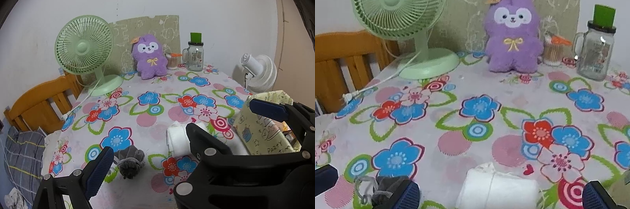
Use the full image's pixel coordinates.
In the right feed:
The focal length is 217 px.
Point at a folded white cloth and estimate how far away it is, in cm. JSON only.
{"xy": [499, 208], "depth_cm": 22.0}
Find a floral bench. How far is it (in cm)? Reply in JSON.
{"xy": [495, 126], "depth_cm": 36.0}
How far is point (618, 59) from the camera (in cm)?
59.3
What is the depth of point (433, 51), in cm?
57.1
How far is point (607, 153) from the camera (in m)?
0.308
